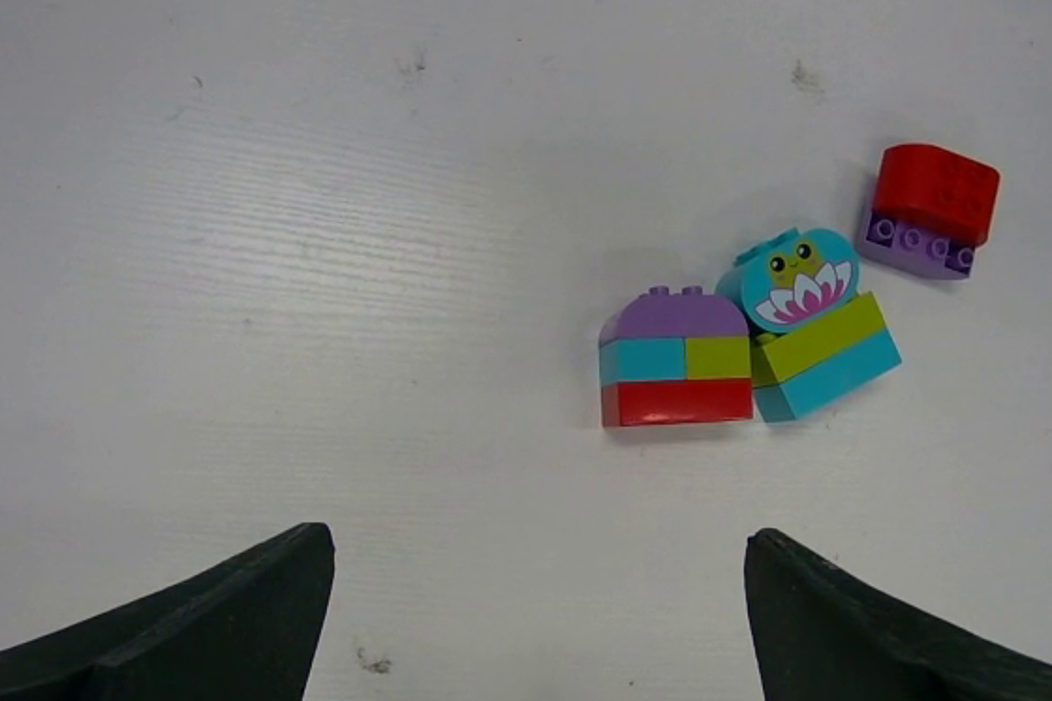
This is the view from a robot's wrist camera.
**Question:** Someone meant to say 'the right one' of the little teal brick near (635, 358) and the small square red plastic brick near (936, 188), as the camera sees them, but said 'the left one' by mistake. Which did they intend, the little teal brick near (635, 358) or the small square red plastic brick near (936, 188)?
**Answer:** the small square red plastic brick

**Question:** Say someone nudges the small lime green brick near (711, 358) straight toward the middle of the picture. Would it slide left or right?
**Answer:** left

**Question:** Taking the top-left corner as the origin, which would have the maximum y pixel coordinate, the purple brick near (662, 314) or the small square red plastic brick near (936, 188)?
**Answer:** the purple brick

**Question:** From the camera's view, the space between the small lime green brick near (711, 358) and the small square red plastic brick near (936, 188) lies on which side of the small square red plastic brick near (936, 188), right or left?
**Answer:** left

